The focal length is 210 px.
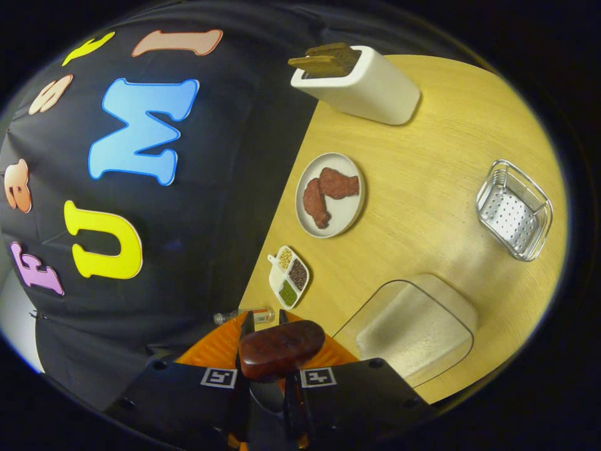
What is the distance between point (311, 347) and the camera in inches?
2.84

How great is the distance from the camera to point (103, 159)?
0.337 meters

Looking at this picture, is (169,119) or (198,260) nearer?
(169,119)

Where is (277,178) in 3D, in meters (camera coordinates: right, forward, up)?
(-0.072, 0.629, 0.173)

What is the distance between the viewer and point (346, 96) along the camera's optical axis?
0.819 ft

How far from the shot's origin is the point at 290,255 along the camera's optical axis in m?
0.536

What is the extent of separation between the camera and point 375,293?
0.325m

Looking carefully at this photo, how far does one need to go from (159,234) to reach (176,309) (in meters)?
0.433

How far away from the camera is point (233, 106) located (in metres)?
0.458

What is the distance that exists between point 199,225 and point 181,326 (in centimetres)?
61.9

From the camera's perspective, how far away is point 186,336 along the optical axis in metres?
0.750

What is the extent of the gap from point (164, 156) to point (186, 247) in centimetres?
35.2

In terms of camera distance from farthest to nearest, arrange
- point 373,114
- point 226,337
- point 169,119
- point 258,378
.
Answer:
point 169,119, point 373,114, point 226,337, point 258,378

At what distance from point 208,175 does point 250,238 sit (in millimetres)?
296

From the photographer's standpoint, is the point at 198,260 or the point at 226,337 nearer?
the point at 226,337

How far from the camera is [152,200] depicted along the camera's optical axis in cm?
48.0

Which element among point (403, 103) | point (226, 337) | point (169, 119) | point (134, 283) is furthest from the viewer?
point (134, 283)

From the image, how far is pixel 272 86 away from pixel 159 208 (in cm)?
55.7

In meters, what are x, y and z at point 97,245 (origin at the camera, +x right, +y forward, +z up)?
(-0.692, 0.417, -0.075)

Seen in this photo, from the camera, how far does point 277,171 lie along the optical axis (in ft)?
2.032

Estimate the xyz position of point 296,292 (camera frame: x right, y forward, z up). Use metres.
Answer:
(-0.006, 0.496, -0.196)

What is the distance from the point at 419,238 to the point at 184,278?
2.498 ft

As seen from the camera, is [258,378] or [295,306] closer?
[258,378]
